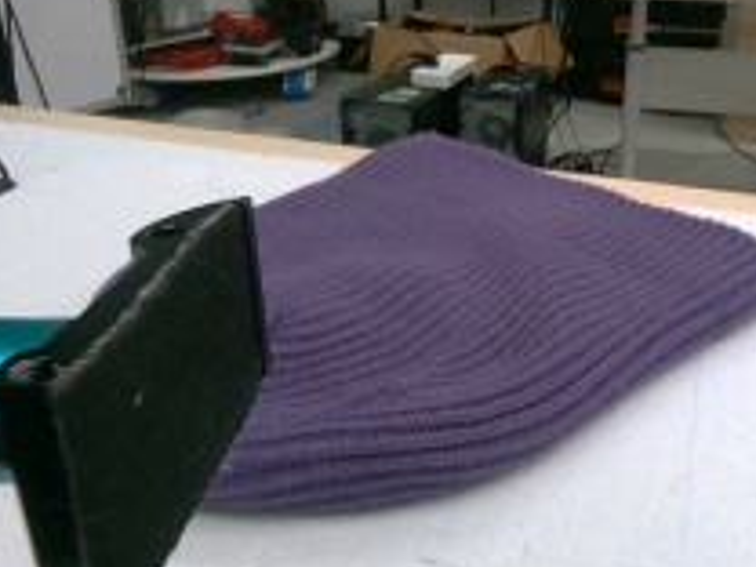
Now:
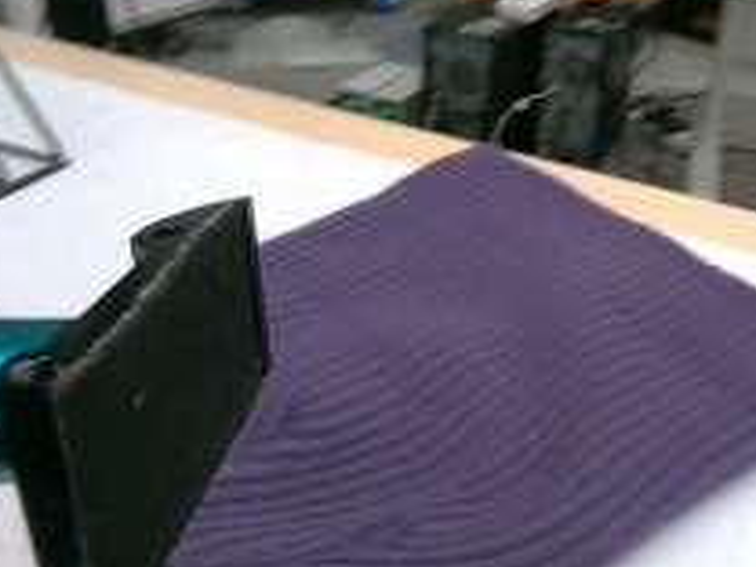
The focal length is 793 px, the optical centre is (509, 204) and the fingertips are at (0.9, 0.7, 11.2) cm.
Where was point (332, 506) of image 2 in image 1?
[325, 393]
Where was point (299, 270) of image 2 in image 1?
[265, 234]
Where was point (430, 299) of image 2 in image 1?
[393, 244]
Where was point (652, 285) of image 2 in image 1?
[593, 219]
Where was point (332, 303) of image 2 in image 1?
[300, 255]
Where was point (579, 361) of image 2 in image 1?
[535, 270]
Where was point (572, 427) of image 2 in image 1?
[536, 314]
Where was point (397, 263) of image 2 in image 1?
[357, 223]
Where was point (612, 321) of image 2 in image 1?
[560, 245]
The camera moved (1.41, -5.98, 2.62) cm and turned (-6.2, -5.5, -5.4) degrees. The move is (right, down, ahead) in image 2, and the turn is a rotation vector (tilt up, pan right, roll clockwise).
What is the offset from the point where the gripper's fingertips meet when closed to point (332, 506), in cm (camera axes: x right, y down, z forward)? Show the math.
Same point in image 1: (325, 393)
Lens distortion: small
Without the rotation = (325, 393) rotated by (6.2, 5.5, 5.4) degrees = (394, 288)
Disparity in y = 288 - 506 = -218 px
Pixels from centre = 288 - 204 = 84 px
Depth = (focal length * move down - pixels from centre * move ahead) / disparity = (793 * (-5.98) - 84 * 2.62) / (-218) = (-4742.14 - 220.08) / (-218) = -4962.22 / (-218) = 22.8 cm
Right of the camera = (x - centre x) * depth / focal length = (332 - 509) * 22.8 / 793 = -5.1 cm
Down from the camera = (y - centre y) * depth / focal length = (506 - 204) * 22.8 / 793 = 8.7 cm
From the fingertips = (right, down, depth) - fingertips = (-5.1, 8.7, 22.8) - (0.9, 0.7, 11.2) = (-6.0, 8.0, 11.6) cm
Is that point where the fingertips would close? no
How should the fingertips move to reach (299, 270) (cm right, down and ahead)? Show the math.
Same point in image 1: (265, 234)
Lens distortion: small
Without the rotation = (265, 234) rotated by (6.2, 5.5, 5.4) degrees = (348, 129)
Disparity in y = 129 - 270 = -141 px
Pixels from centre = 129 - 204 = -75 px
Depth = (focal length * move down - pixels from centre * move ahead) / disparity = (793 * (-5.98) - (-75) * 2.62) / (-141) = (-4742.14 - (-196.5)) / (-141) = -4545.64 / (-141) = 32.2 cm
Right of the camera = (x - centre x) * depth / focal length = (299 - 509) * 32.2 / 793 = -8.5 cm
Down from the camera = (y - centre y) * depth / focal length = (270 - 204) * 32.2 / 793 = 2.7 cm
From the fingertips = (right, down, depth) - fingertips = (-8.5, 2.7, 32.2) - (0.9, 0.7, 11.2) = (-9.4, 2.0, 21.0) cm
Is that point where the fingertips would close? no
